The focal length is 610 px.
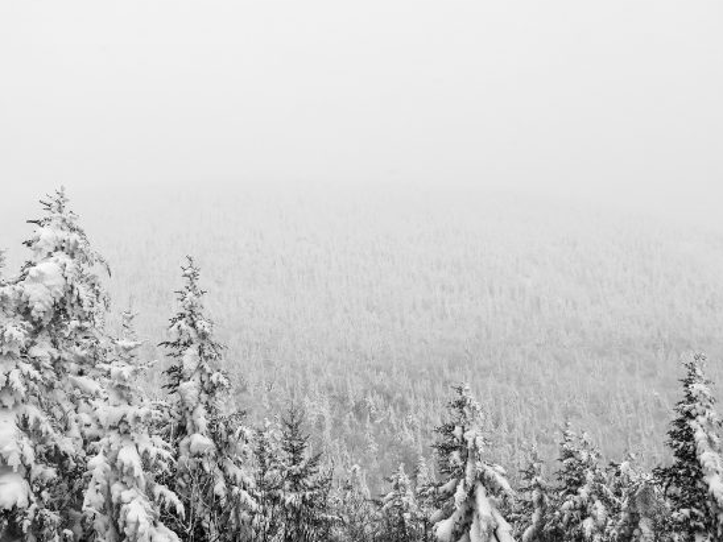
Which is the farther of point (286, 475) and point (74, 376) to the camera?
point (286, 475)

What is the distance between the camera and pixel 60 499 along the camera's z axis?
36.6 feet

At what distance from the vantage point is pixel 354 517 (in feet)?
141

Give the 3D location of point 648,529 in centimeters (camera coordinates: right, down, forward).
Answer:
(1075, 969, 2285)

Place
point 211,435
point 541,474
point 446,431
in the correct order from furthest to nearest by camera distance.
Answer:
1. point 541,474
2. point 446,431
3. point 211,435

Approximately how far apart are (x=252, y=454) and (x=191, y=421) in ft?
9.25

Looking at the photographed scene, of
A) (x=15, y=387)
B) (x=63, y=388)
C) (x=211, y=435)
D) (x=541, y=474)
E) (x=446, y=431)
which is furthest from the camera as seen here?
(x=541, y=474)

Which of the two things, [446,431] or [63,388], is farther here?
[446,431]

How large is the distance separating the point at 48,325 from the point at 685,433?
17420 millimetres

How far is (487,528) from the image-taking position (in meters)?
18.2

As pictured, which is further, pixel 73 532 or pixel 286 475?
pixel 286 475

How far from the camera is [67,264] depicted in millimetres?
10237

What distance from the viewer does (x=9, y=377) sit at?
929 centimetres

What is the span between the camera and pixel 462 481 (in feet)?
61.6

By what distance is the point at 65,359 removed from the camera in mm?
10774

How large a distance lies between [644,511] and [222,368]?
1714 cm

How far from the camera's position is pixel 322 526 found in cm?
2264

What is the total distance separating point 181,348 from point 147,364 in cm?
310

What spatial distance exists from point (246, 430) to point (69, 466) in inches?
267

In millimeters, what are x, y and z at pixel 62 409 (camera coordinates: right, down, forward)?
(-5317, 2466, 10863)

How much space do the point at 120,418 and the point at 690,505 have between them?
16206 millimetres

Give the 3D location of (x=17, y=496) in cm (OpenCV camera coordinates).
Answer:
(-498, 327, 886)

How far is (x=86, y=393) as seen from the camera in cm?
1123
